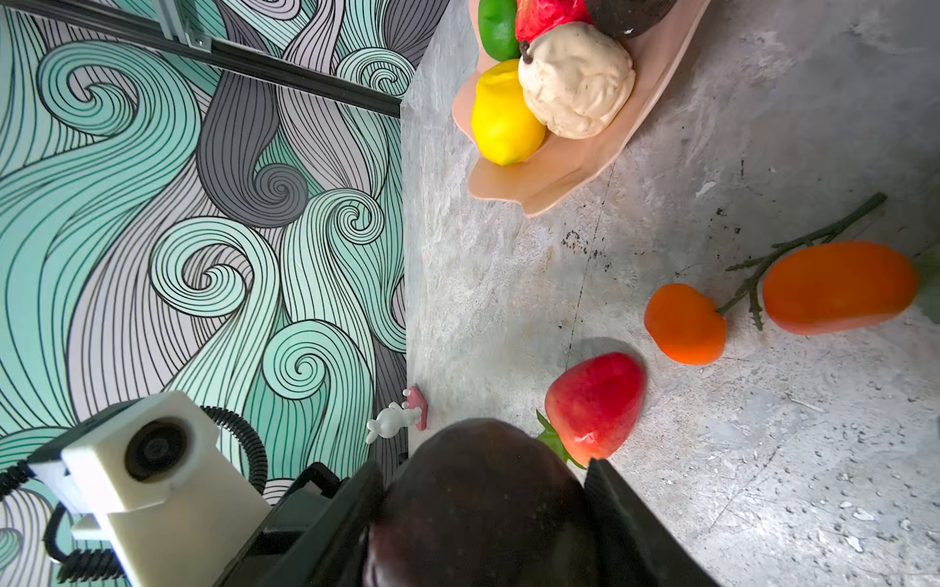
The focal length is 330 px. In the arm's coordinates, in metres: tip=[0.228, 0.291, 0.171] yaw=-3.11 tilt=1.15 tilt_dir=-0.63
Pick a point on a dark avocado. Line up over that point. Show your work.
Dark avocado: pixel (484, 516)
Going straight down, the gripper lands at: (479, 477)
Offset right in the picture ≈ 0.018 m
Offset up in the picture ≈ -0.001 m
Picture right, in the arm's axes = (cos(yaw), sin(yaw)) = (cos(-3.11), sin(-3.11)) = (-1.000, -0.032)
Picture up, in the arm's axes = (-sin(yaw), cos(yaw)) = (0.032, -1.000)
Move = offset right × picture right + offset up × picture up = 0.018 × (-1.000, -0.032) + (-0.001) × (0.032, -1.000) = (-0.018, 0.000) m
Target = tip + move = (0.228, 0.291) + (-0.018, 0.000) = (0.210, 0.291) m
Distance to move = √((-0.018)² + 0.000²) = 0.018 m
Lined up already (within 0.02 m)? 0.018 < 0.02, so yes
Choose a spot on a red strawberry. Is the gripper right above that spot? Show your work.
Red strawberry: pixel (595, 396)
Going straight down, the gripper lands at: (479, 477)
Offset right in the picture ≈ -0.069 m (measured in the arm's xy plane; from this camera angle, the point appears right of the landing spot)
Offset up in the picture ≈ 0.000 m
Picture right, in the arm's axes = (cos(yaw), sin(yaw)) = (cos(-3.11), sin(-3.11)) = (-1.000, -0.032)
Picture up, in the arm's axes = (-sin(yaw), cos(yaw)) = (0.032, -1.000)
Move = offset right × picture right + offset up × picture up = -0.069 × (-1.000, -0.032) + 0.000 × (0.032, -1.000) = (0.069, 0.002) m
Target = tip + move = (0.228, 0.291) + (0.069, 0.002) = (0.297, 0.293) m
Distance to move = √(0.069² + 0.002²) = 0.069 m
Lined up (within 0.02 m)? 0.069 ≥ 0.02, so no
